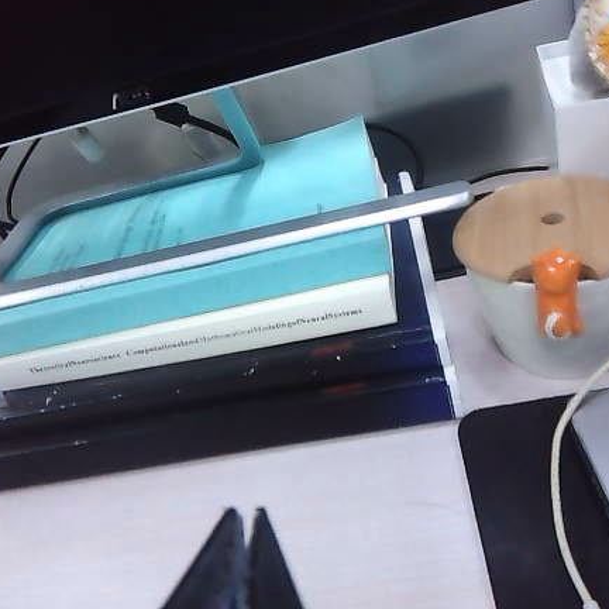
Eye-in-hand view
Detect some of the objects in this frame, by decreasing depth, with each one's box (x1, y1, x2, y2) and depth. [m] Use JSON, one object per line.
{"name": "black cable", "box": [152, 103, 238, 147], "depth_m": 0.481}
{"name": "orange cat figurine", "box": [531, 247, 584, 338], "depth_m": 0.296}

